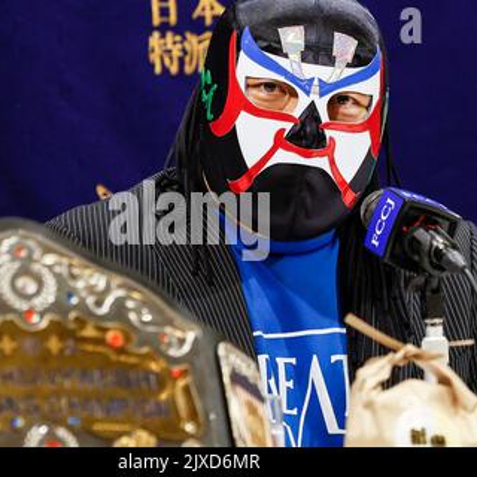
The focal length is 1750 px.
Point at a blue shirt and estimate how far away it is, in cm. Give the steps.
Location: (300, 336)
Opposite edges: (282, 243), (324, 446)
Span in pixels = √((324 - 282)² + (446 - 243)²) = 207 px
Real span ≈ 19.7 cm
Depth = focal length × real span / span in pixels = 1750 × 19.7 / 207 = 166.5 cm
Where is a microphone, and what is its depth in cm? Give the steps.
Location: (412, 231)
Opposite edges: (362, 203), (467, 266)
Span in pixels = √((467 - 362)² + (266 - 203)²) = 122 px
Real span ≈ 10.0 cm
Depth = focal length × real span / span in pixels = 1750 × 10.0 / 122 = 143.4 cm
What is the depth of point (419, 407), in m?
1.20
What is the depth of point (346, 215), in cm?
170.7
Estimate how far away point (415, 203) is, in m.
1.43
